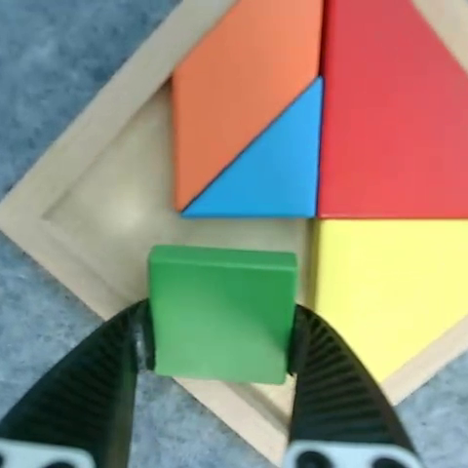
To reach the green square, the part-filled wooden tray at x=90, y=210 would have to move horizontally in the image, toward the right.
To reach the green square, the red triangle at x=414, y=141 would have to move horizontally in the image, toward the left.
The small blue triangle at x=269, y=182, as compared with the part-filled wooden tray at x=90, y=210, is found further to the right in the image.
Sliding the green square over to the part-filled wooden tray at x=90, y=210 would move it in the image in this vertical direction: up.
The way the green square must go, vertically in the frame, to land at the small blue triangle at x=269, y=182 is up.
